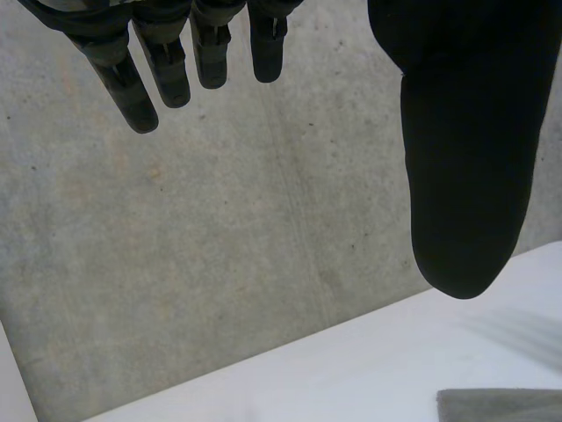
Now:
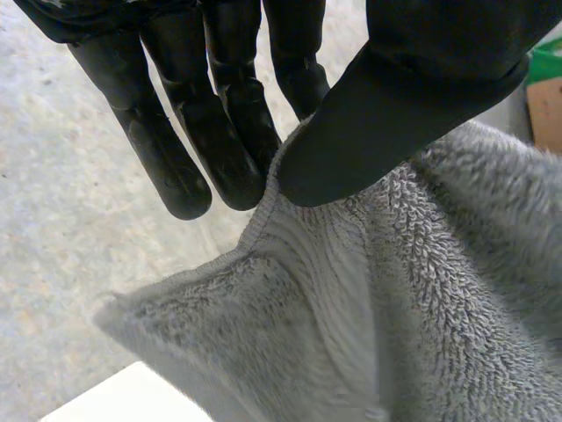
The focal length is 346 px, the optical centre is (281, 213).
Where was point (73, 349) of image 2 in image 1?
[188, 340]
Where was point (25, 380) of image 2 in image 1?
[151, 356]
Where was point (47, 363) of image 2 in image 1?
[169, 347]
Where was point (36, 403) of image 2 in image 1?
[156, 378]
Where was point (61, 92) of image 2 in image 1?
[211, 125]
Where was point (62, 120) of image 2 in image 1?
[208, 148]
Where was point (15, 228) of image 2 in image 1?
[162, 232]
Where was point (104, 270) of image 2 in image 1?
[221, 277]
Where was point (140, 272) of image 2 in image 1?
[250, 284]
